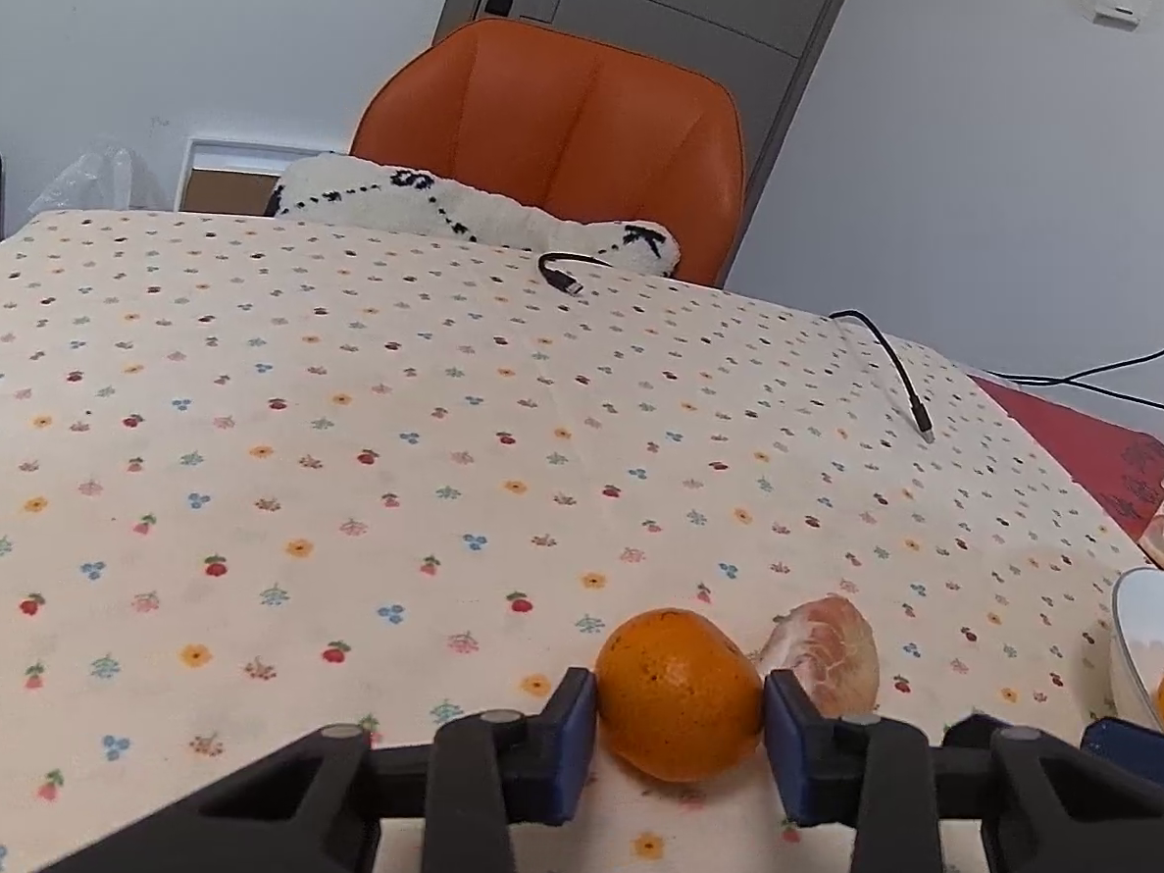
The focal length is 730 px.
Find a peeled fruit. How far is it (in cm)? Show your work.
Position in the image: (830, 650)
Endpoints: (776, 619), (879, 683)
Size in the image = sqrt((879 - 776)^2 + (683 - 619)^2) = 121 px
Physical size ≈ 3.7 cm
Depth = focal length * physical size / size in the image = 730 * 3.7 / 121 = 22.3 cm
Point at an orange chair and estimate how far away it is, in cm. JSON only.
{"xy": [554, 122], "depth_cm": 79.9}
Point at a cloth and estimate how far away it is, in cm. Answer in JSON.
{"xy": [299, 467], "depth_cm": 21.4}
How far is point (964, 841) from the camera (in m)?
0.186
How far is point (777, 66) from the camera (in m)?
1.536
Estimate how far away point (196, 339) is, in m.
0.246
